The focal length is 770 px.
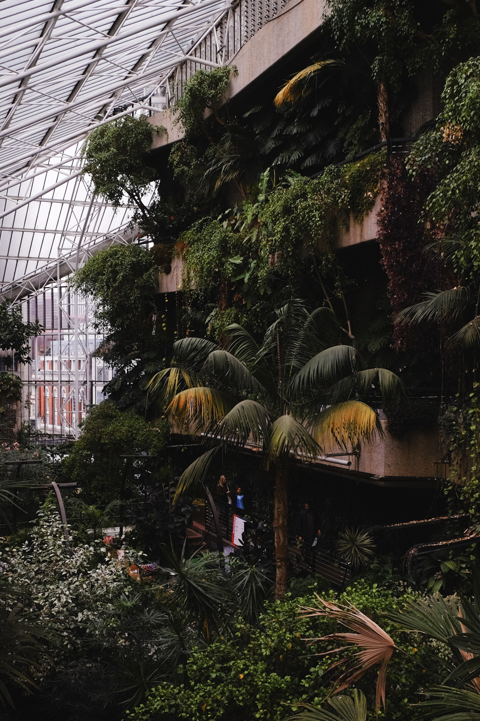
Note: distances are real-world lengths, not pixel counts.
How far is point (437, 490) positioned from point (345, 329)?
3.30 meters

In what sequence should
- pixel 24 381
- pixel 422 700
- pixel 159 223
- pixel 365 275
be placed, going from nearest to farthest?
pixel 422 700 → pixel 365 275 → pixel 159 223 → pixel 24 381

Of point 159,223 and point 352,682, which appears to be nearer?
point 352,682

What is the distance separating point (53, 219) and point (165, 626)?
31409 mm

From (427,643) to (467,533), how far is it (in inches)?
160

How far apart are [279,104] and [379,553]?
7.60 meters

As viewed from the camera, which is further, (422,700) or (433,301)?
(433,301)

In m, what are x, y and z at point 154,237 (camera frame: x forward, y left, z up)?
(19.98, 2.20, 3.15)

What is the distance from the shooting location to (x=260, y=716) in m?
4.43

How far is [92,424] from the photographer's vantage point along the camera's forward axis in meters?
17.4

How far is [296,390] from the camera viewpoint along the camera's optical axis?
833 centimetres

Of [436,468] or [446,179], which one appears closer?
[446,179]

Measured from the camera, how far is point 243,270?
1505cm

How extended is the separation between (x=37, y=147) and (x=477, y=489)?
19991mm

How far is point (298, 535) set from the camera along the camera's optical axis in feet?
42.1

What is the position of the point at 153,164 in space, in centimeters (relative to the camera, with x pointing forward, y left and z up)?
(2076, 231, 520)

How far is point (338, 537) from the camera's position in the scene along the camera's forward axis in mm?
12143

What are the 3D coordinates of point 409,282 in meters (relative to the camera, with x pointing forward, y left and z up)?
(10.24, -2.26, 1.03)

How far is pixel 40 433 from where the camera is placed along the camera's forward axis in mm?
23807

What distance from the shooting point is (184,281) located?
17275 mm

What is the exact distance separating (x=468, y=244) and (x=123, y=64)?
48.1ft

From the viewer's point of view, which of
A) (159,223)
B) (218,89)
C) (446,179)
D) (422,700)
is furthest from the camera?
(159,223)

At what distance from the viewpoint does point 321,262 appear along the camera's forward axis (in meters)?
12.7
